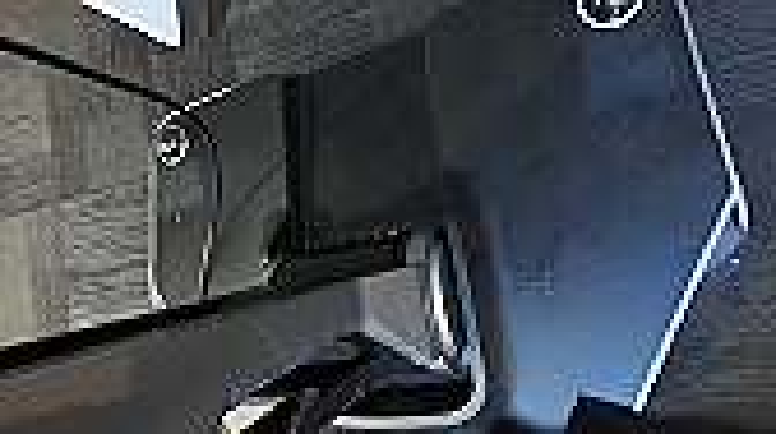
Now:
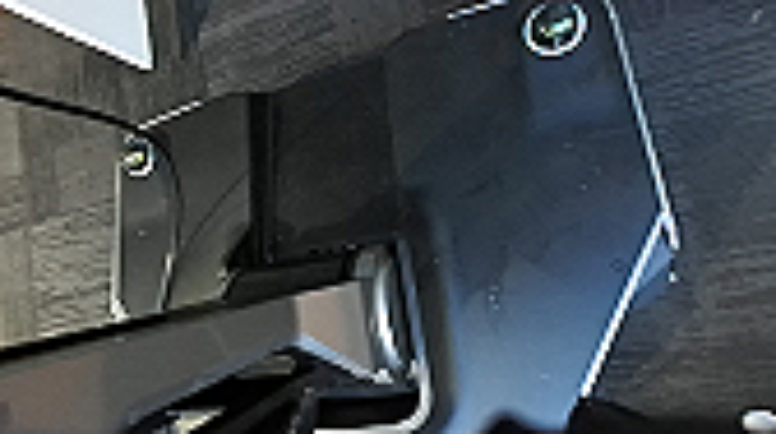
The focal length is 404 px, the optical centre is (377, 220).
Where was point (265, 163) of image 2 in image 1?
[301, 149]
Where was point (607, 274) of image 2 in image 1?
[672, 257]
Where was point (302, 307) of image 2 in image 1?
[366, 292]
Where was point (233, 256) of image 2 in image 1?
[274, 242]
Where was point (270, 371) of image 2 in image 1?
[332, 358]
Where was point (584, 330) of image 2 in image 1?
[647, 317]
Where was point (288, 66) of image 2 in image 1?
[322, 44]
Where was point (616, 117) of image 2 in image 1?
[679, 92]
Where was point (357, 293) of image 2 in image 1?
[415, 278]
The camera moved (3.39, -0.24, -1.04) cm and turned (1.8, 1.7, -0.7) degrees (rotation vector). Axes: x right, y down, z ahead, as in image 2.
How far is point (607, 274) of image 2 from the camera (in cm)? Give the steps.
Same point in image 1: (672, 257)
Lens distortion: small
With the camera's turn undone = (672, 257) rotated by (-1.8, -1.7, 0.7) degrees = (654, 272)
Disparity in x = 654 − 607 = 47 px
Pixels from centre = 654 − 377 = 277 px
Depth = (focal length × move right − pixels from centre × move ahead) ÷ disparity = (404 × 3.39 − 277 × (-1.04)) ÷ 47 = (1369.56 − (-288.08)) ÷ 47 = 1657.64 ÷ 47 = 35.3 cm
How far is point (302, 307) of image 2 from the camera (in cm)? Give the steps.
Same point in image 1: (366, 292)
Lens distortion: small
With the camera's turn undone = (366, 292) rotated by (-1.8, -1.7, 0.7) degrees = (353, 305)
Disparity in x = 353 − 302 = 51 px
Pixels from centre = 353 − 377 = -24 px
Depth = (focal length × move right − pixels from centre × move ahead) ÷ disparity = (404 × 3.39 − (-24) × (-1.04)) ÷ 51 = (1369.56 − 24.96) ÷ 51 = 1344.6 ÷ 51 = 26.4 cm
